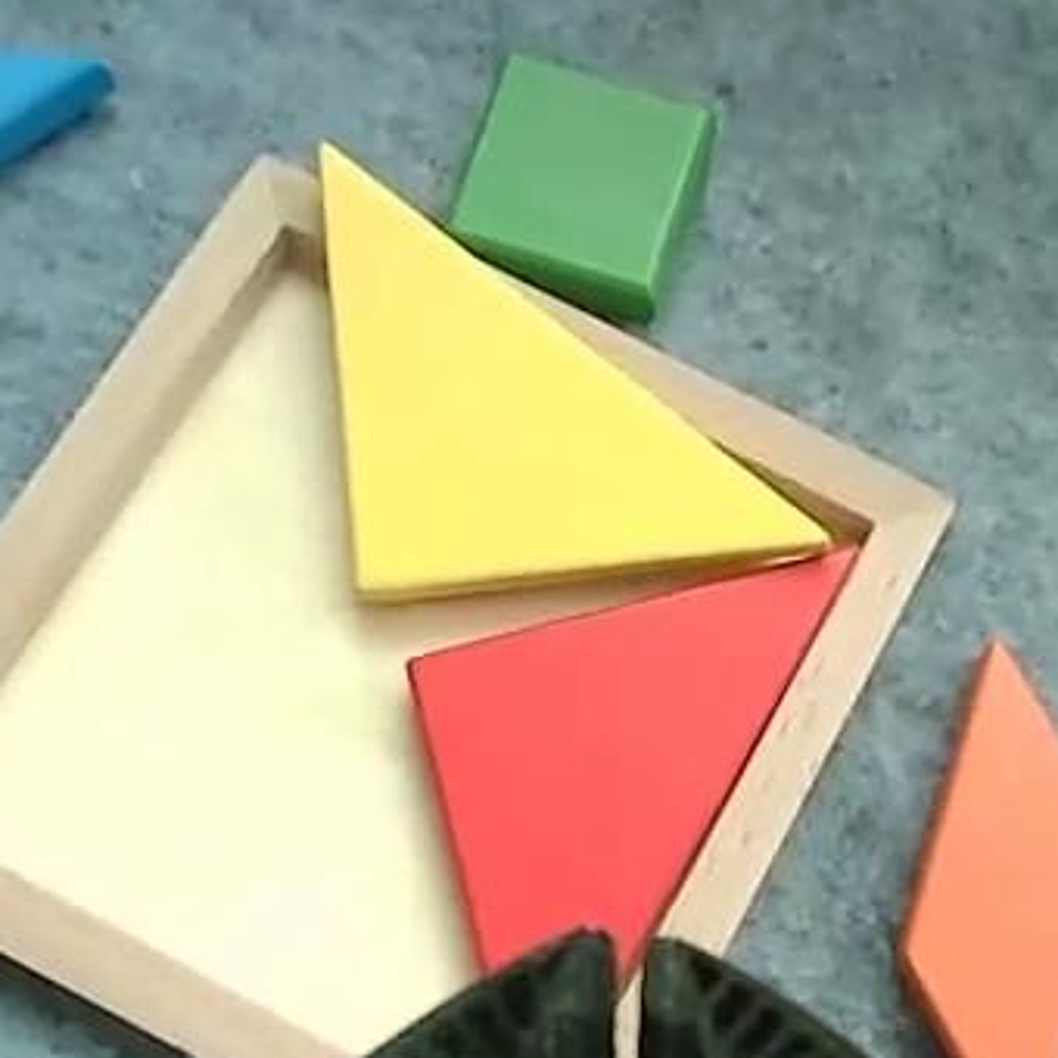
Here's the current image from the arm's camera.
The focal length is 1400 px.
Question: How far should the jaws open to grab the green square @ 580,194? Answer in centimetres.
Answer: approximately 3.5 cm

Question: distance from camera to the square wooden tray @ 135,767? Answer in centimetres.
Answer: approximately 19.9 cm

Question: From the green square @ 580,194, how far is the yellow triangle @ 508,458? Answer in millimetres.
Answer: approximately 47 mm

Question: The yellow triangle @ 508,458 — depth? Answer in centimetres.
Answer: approximately 20.2 cm

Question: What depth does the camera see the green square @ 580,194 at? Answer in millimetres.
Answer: approximately 218 mm

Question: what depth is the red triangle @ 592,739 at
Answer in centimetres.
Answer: approximately 19.5 cm

